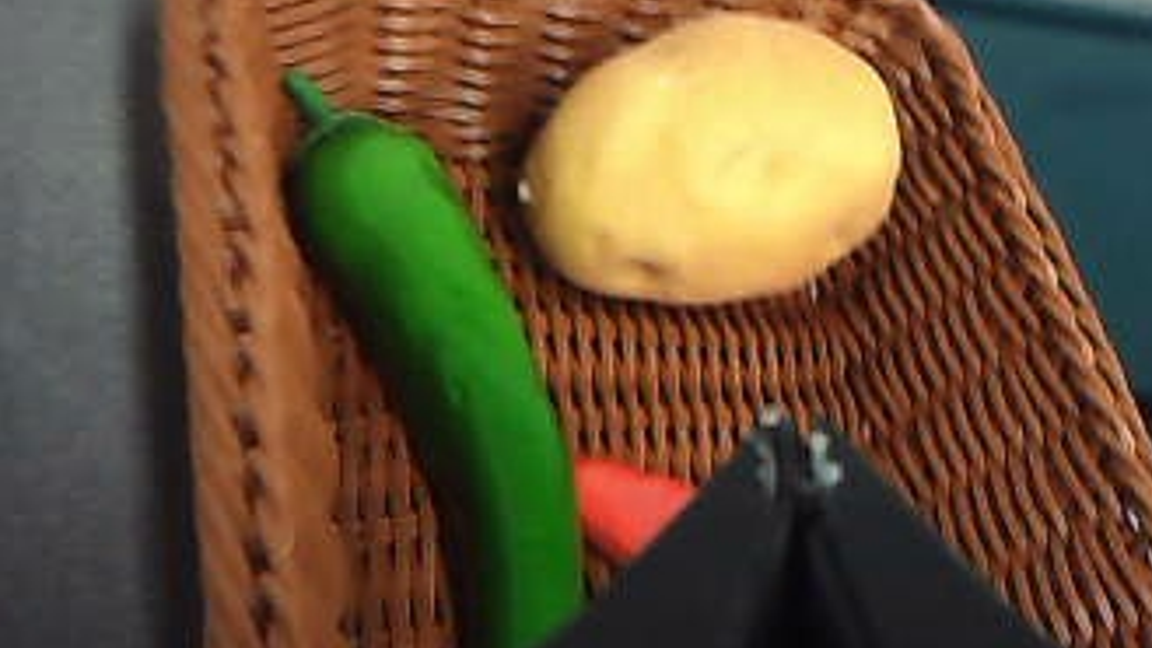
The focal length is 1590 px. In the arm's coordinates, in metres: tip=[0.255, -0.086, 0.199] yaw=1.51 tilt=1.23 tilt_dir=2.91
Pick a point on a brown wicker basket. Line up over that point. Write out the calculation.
Brown wicker basket: at (246, 366)
Where the gripper would land: below the image
Error right in the image ≈ -0.041 m
Error up in the image ≈ 0.098 m
Image right, in the arm's axes = (cos(yaw), sin(yaw)) = (cos(1.51), sin(1.51)) = (0.061, 0.998)
Image up, in the arm's axes = (-sin(yaw), cos(yaw)) = (-0.998, 0.061)
Move = error right * image right + error up * image up = -0.041 * (0.061, 0.998) + 0.098 * (-0.998, 0.061) = (-0.100, -0.035) m
Goal = tip + move = (0.255, -0.086) + (-0.100, -0.035) = (0.155, -0.121) m
Distance to move = sqrt((-0.100)^2 + (-0.035)^2) = 0.106 m
Lined up before moving (within 0.02 m)? 0.106 >= 0.02, so no
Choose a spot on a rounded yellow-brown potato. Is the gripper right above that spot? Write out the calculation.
Rounded yellow-brown potato: at (709, 155)
Where the gripper would land: below the image
Error right in the image ≈ 0.033 m
Error up in the image ≈ 0.174 m
Image right, in the arm's axes = (cos(yaw), sin(yaw)) = (cos(1.51), sin(1.51)) = (0.061, 0.998)
Image up, in the arm's axes = (-sin(yaw), cos(yaw)) = (-0.998, 0.061)
Move = error right * image right + error up * image up = 0.033 * (0.061, 0.998) + 0.174 * (-0.998, 0.061) = (-0.172, 0.044) m
Goal = tip + move = (0.255, -0.086) + (-0.172, 0.044) = (0.083, -0.042) m
Distance to move = sqrt((-0.172)^2 + 0.044^2) = 0.178 m
Lined up (within 0.02 m)? 0.178 >= 0.02, so no
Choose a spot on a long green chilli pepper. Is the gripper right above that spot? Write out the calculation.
Long green chilli pepper: at (439, 348)
Where the gripper would land: below the image
Error right in the image ≈ -0.008 m
Error up in the image ≈ 0.130 m
Image right, in the arm's axes = (cos(yaw), sin(yaw)) = (cos(1.51), sin(1.51)) = (0.061, 0.998)
Image up, in the arm's axes = (-sin(yaw), cos(yaw)) = (-0.998, 0.061)
Move = error right * image right + error up * image up = -0.008 * (0.061, 0.998) + 0.130 * (-0.998, 0.061) = (-0.130, 0.000) m
Goal = tip + move = (0.255, -0.086) + (-0.130, 0.000) = (0.125, -0.086) m
Distance to move = sqrt((-0.130)^2 + 0.000^2) = 0.130 m
Lined up (within 0.02 m)? 0.130 >= 0.02, so no
